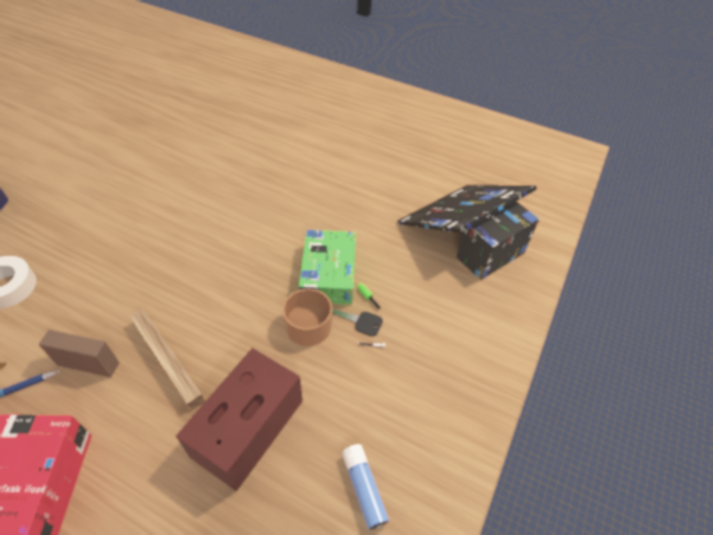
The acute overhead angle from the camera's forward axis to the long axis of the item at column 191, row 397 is 42 degrees.
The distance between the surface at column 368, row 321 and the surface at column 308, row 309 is 6.5 centimetres.
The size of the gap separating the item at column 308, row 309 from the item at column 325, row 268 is 0.5 centimetres.
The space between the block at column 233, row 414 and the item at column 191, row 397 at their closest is 2.4 centimetres.
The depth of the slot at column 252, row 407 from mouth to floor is 0.8 centimetres.
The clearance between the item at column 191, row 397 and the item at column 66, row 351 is 3.0 centimetres.
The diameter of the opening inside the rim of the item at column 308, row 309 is 4.6 centimetres.
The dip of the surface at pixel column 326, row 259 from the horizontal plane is 0 degrees.
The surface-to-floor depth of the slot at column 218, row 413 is 0.7 centimetres.
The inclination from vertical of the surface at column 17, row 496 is 90 degrees.
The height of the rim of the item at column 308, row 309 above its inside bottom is 2.5 centimetres.
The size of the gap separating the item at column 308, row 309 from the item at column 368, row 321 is 0.6 centimetres.
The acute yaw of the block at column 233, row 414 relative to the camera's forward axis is 29 degrees.
